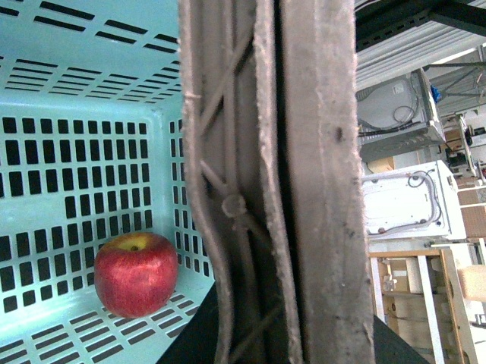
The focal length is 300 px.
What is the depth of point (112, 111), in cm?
31.0
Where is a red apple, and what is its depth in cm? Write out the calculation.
Location: (136, 272)
Endpoints: (136, 233), (136, 318)
Size in the image = 318 - 233 = 85 px
Actual size ≈ 7.8 cm
Depth = focal length · actual size / size in the image = 300 · 7.8 / 85 = 27.5 cm
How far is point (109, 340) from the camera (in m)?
0.27
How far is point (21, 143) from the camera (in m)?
0.26
